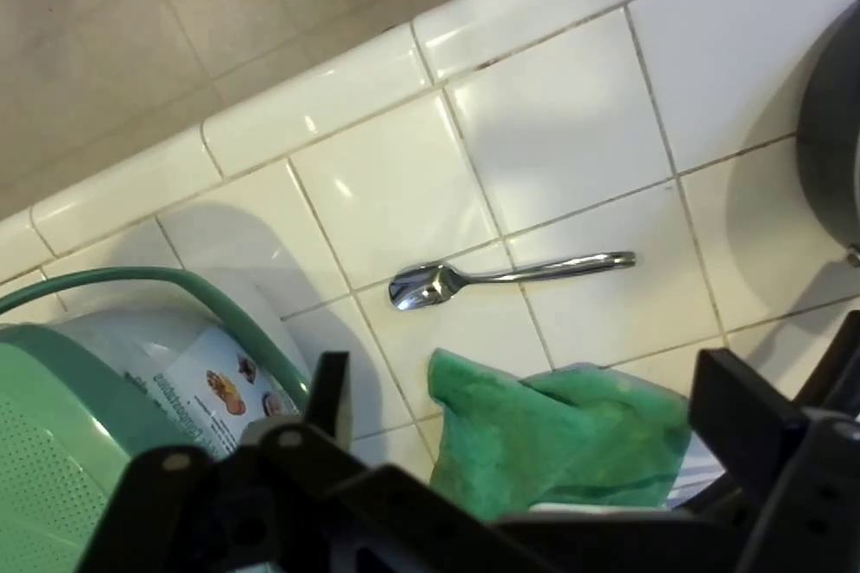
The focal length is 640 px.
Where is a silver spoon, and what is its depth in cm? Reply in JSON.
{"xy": [423, 287], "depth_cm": 44.1}
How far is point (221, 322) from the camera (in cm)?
39.4
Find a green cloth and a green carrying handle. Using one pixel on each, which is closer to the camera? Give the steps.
Green cloth: pixel (565, 437), depth ≈ 45.4 cm
Green carrying handle: pixel (257, 344), depth ≈ 39.0 cm
Depths: 39.0 < 45.4
Closer to the camera: green carrying handle
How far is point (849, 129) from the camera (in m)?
0.291
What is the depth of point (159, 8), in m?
1.377
